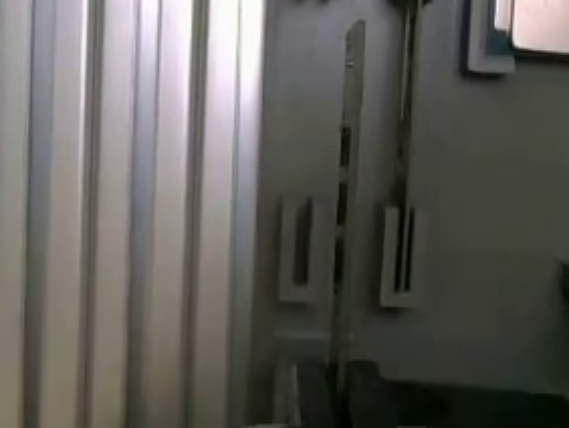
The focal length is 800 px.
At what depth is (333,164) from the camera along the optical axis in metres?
0.30

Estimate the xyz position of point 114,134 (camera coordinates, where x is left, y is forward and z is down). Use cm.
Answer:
(6.6, 30.4, -3.1)

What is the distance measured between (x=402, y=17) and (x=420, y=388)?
134 millimetres

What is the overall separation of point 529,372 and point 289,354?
9.2 centimetres

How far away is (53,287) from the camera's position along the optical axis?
310mm

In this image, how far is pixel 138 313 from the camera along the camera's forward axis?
31.3 centimetres

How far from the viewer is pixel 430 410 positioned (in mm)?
261

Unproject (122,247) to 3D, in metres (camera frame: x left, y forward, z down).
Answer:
(0.063, 0.309, 0.013)

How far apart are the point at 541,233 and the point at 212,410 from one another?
145 mm

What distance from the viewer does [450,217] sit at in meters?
0.30

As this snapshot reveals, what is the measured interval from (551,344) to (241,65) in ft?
0.52

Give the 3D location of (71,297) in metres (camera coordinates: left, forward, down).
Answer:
(0.083, 0.310, 0.032)

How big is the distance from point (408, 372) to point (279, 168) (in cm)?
9.2

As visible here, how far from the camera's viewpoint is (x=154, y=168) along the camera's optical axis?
30.6 cm

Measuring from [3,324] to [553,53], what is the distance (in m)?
0.23

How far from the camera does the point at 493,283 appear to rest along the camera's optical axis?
0.31 meters

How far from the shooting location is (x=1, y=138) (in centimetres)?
30.2

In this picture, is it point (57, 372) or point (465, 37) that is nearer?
point (465, 37)

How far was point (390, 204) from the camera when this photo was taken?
11.78 inches
